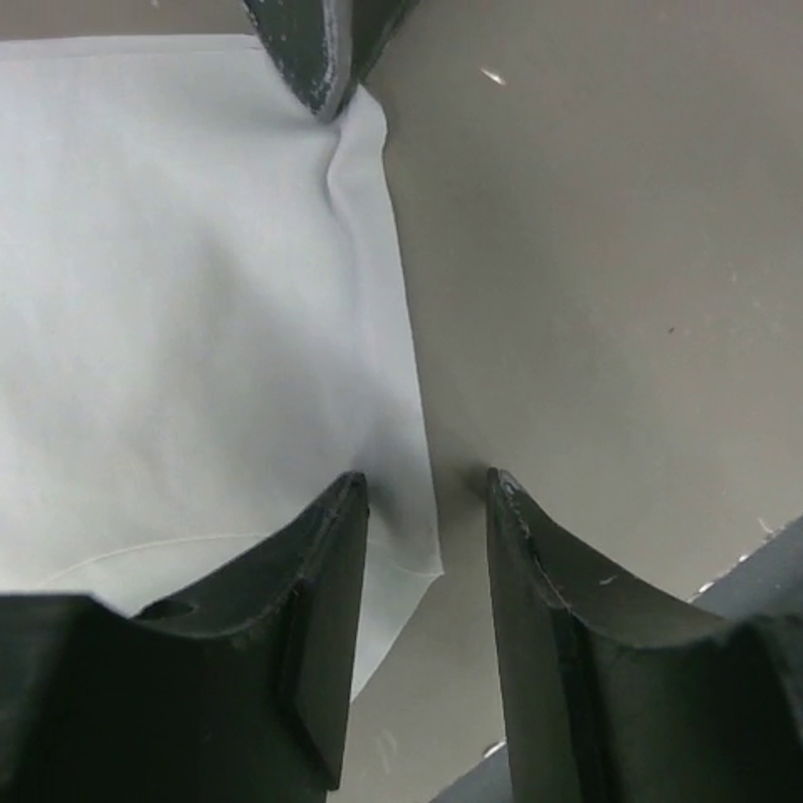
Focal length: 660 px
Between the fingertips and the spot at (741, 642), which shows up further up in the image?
the fingertips
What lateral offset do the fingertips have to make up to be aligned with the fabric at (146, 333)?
2.5 inches left
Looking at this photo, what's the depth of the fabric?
about 5.9 inches
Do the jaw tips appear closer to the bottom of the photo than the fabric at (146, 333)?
yes
